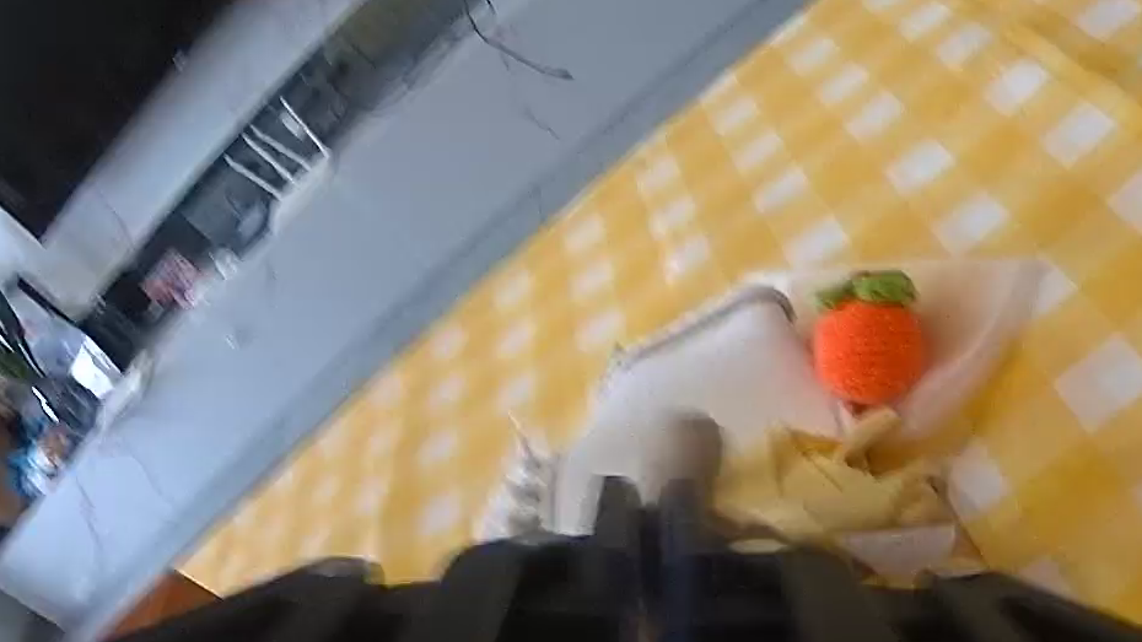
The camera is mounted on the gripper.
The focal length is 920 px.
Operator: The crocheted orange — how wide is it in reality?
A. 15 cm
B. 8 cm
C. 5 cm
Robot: C.
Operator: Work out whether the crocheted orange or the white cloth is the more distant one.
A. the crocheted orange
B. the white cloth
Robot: B.
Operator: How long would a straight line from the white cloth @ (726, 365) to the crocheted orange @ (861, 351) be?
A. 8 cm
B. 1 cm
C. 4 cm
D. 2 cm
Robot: A.
